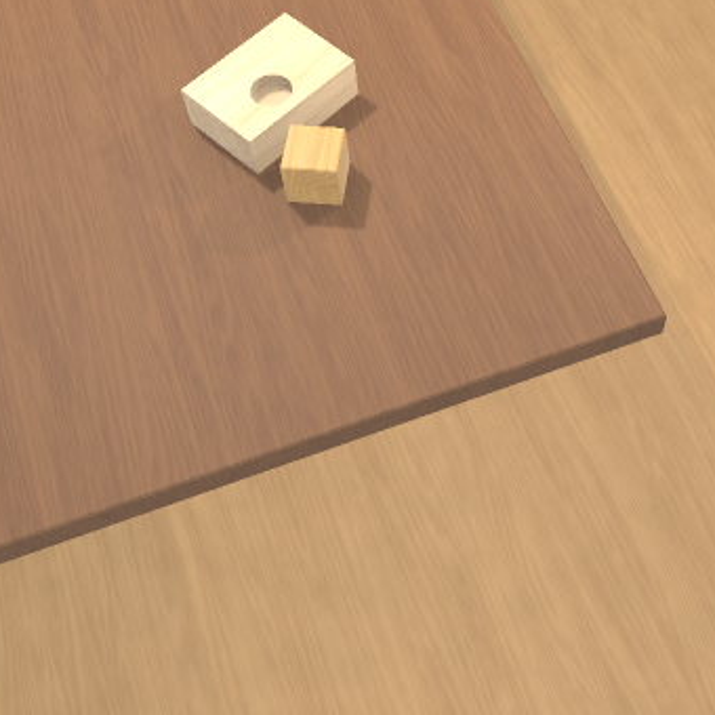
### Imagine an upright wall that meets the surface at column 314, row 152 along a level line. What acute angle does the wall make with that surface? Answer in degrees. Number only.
90

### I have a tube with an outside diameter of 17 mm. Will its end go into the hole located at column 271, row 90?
Yes.

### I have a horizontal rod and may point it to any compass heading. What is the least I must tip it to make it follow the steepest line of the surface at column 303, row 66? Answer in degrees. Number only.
0

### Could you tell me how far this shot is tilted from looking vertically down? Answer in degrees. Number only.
30

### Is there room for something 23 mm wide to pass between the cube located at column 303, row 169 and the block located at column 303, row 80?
No.

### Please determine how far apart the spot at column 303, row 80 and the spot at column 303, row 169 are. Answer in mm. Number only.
103

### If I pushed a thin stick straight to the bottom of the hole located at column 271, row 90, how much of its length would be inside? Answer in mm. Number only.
15

